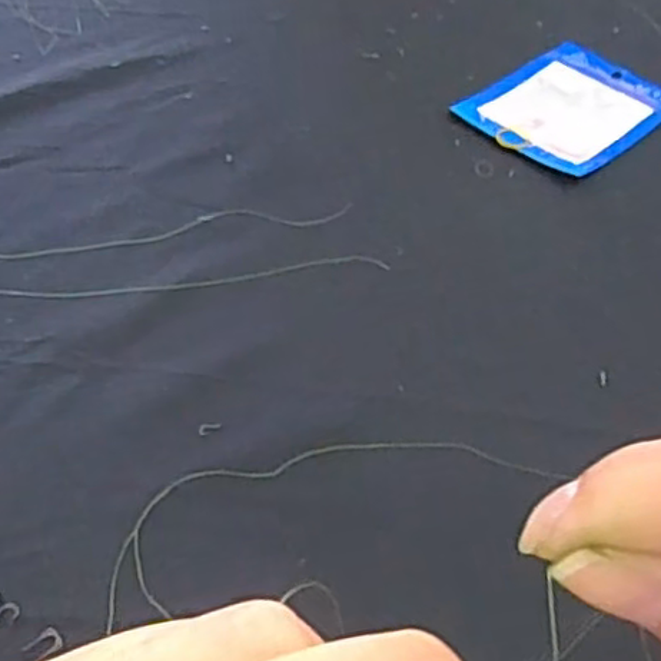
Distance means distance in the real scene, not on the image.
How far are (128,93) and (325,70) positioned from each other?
0.132 meters

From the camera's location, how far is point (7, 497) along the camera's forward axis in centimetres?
34.8

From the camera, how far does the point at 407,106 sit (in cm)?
53.6

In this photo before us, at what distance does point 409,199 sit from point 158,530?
23.7 cm

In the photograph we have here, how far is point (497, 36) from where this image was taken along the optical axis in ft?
1.965

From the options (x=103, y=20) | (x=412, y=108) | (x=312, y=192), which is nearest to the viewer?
(x=312, y=192)

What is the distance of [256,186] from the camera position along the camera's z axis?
1.588 feet

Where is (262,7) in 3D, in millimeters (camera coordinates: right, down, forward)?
(-51, -242, 609)

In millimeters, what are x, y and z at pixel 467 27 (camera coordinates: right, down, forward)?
(101, -224, 605)

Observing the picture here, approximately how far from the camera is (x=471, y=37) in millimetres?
597

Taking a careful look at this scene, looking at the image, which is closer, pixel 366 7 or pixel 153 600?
pixel 153 600

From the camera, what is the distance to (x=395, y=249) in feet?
1.489

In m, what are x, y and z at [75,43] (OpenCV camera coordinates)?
(-0.180, -0.202, 0.573)

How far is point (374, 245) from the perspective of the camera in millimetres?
454

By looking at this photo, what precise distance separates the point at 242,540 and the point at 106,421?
8.4cm

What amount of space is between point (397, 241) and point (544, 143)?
0.435ft

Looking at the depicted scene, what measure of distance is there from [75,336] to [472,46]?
0.358 metres

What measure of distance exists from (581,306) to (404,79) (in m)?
0.213

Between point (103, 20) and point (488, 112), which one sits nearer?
point (488, 112)

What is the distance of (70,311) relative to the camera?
1.363ft

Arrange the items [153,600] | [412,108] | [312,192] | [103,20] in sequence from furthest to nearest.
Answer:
[103,20], [412,108], [312,192], [153,600]

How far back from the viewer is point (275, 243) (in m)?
0.453

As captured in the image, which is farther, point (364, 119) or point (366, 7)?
point (366, 7)
